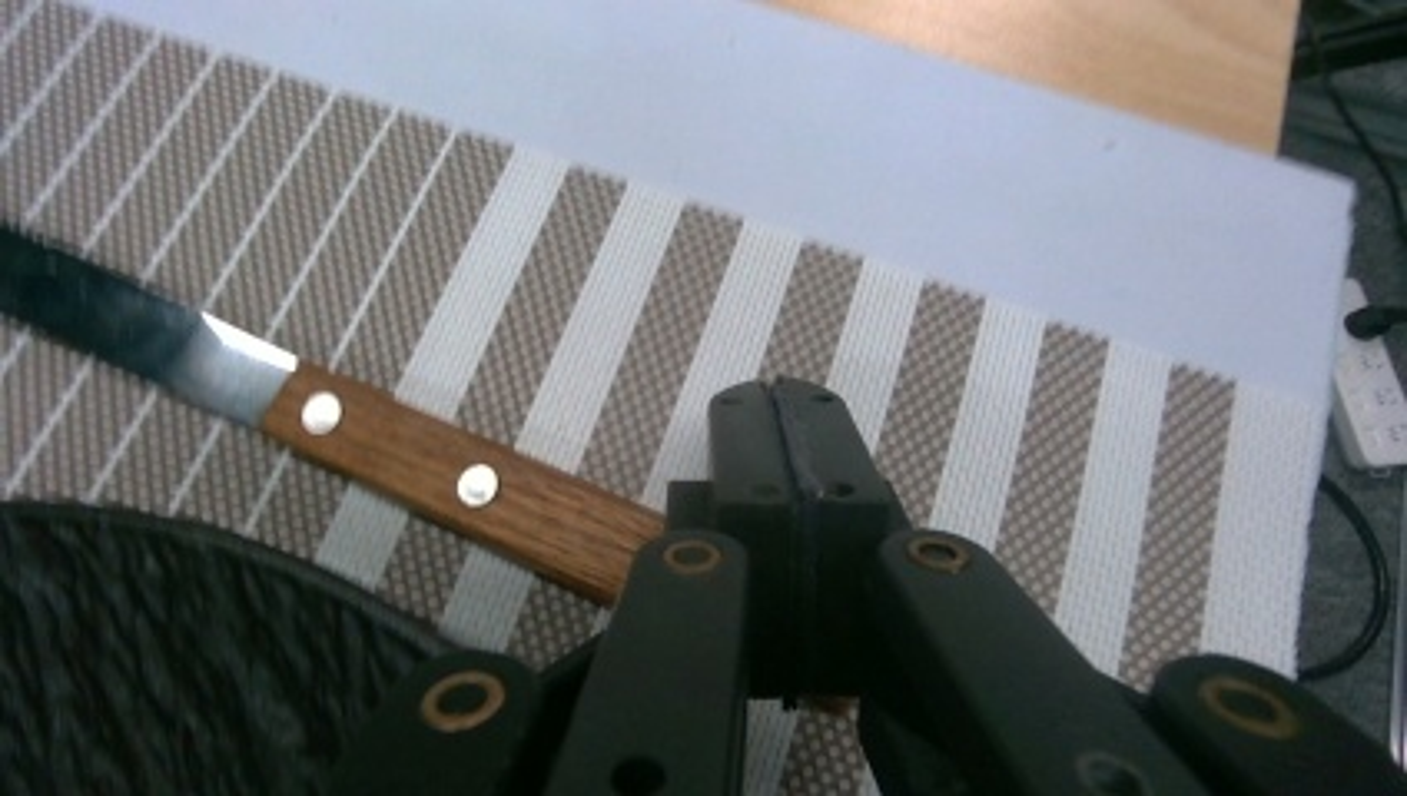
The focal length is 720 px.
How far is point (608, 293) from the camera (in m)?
0.127
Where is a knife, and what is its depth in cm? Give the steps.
Pixel: (569, 529)
Opposite edges: (296, 453), (333, 372)
Size in pixels = √((333 - 296)² + (453 - 372)²) = 89 px
True size ≈ 1.3 cm
Distance = focal length · true size / size in pixels = 720 · 1.3 / 89 = 10.5 cm
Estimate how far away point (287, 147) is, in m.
0.133
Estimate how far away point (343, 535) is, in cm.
11.4
